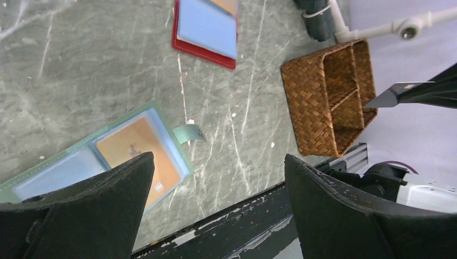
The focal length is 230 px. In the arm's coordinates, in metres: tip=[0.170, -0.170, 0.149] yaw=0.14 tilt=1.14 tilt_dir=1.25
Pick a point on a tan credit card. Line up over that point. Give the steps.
Tan credit card: pixel (133, 140)
Spot straight below the gripper: (132, 152)
Error right in the image ≈ -0.004 m
Error up in the image ≈ 0.013 m
Image right, in the arm's axes = (cos(yaw), sin(yaw)) = (cos(0.14), sin(0.14)) = (0.990, 0.140)
Image up, in the arm's axes = (-sin(yaw), cos(yaw)) = (-0.140, 0.990)
Move = error right * image right + error up * image up = -0.004 * (0.990, 0.140) + 0.013 * (-0.140, 0.990) = (-0.006, 0.012) m
Target = tip + move = (0.170, -0.170) + (-0.006, 0.012) = (0.164, -0.158) m
Distance to move = sqrt((-0.006)^2 + 0.012^2) = 0.013 m
Lined up to begin with (within 0.02 m)? 0.013 < 0.02, so yes
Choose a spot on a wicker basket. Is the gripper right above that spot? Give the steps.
Wicker basket: pixel (335, 106)
Spot straight below the gripper: (132, 152)
Error right in the image ≈ 0.320 m
Error up in the image ≈ 0.079 m
Image right, in the arm's axes = (cos(yaw), sin(yaw)) = (cos(0.14), sin(0.14)) = (0.990, 0.140)
Image up, in the arm's axes = (-sin(yaw), cos(yaw)) = (-0.140, 0.990)
Move = error right * image right + error up * image up = 0.320 * (0.990, 0.140) + 0.079 * (-0.140, 0.990) = (0.306, 0.123) m
Target = tip + move = (0.170, -0.170) + (0.306, 0.123) = (0.476, -0.047) m
Distance to move = sqrt(0.306^2 + 0.123^2) = 0.330 m
Lined up (within 0.02 m)? 0.330 >= 0.02, so no
